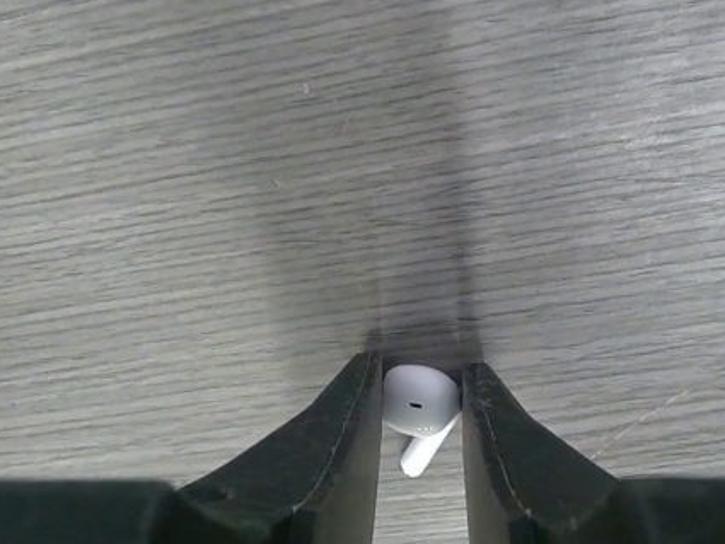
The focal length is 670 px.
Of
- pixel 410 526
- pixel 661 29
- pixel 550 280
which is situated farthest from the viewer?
pixel 410 526

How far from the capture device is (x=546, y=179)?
0.417ft

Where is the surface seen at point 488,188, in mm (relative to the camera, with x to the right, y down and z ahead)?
(25, -16, 129)

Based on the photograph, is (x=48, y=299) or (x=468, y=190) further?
(x=48, y=299)

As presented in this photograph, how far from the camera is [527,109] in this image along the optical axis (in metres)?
0.122

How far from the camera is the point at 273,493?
0.076 meters

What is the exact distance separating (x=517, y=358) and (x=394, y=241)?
3.8cm

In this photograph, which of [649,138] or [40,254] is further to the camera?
[40,254]

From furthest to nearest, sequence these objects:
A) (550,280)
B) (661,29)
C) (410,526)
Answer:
(410,526) → (550,280) → (661,29)

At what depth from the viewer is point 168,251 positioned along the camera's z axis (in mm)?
144

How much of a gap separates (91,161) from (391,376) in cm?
7.5

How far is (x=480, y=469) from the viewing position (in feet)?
0.319

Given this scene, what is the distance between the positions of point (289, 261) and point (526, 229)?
49 millimetres

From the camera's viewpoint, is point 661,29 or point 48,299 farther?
point 48,299

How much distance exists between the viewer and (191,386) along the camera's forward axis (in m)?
0.159

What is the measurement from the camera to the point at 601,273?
0.134m

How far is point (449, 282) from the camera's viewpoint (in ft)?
0.456

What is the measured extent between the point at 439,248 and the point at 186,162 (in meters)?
0.052

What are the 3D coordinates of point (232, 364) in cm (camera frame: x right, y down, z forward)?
(-2.9, 2.1, 15.4)

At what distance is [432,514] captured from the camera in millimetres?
167

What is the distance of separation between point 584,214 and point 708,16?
0.041 metres

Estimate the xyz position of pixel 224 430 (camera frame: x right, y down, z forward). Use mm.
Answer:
(-33, 38, 163)

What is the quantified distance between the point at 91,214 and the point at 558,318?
99 mm
